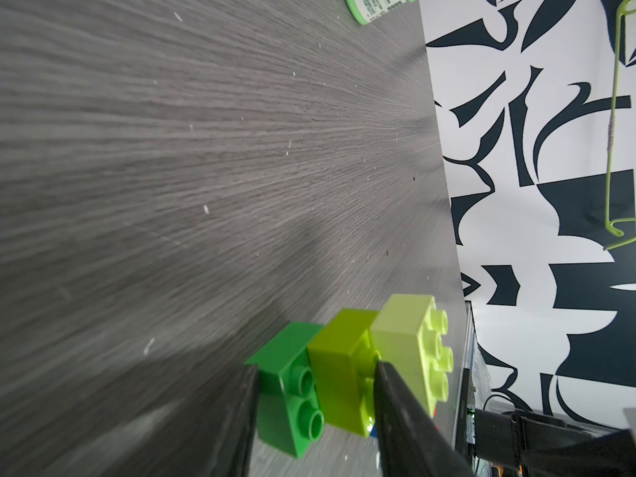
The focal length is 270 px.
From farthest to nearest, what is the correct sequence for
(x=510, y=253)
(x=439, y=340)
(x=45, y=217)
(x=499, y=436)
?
(x=510, y=253) → (x=499, y=436) → (x=439, y=340) → (x=45, y=217)

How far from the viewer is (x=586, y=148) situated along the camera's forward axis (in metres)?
0.49

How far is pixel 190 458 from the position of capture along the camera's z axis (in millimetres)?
54

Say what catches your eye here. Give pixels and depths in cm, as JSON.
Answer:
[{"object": "green brick", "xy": [288, 396], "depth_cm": 8.3}, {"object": "pale lime brick", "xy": [412, 346], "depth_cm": 9.0}]

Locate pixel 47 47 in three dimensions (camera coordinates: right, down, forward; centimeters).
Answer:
(-5.5, -3.6, 5.1)

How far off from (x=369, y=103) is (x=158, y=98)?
16.9 cm

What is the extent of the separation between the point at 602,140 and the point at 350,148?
1.885ft

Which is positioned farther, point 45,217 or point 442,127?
point 442,127

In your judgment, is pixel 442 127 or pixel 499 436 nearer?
pixel 499 436

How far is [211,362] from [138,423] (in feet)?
0.07

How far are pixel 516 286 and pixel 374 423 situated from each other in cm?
65.8

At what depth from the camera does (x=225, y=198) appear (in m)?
0.09

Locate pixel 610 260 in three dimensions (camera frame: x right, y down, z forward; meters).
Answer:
(0.541, 0.038, 0.516)

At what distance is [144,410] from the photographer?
6.3 centimetres

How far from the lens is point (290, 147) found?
116mm

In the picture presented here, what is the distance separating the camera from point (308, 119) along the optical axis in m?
0.13

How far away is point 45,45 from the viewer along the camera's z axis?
0.05m

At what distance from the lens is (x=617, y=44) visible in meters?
0.43
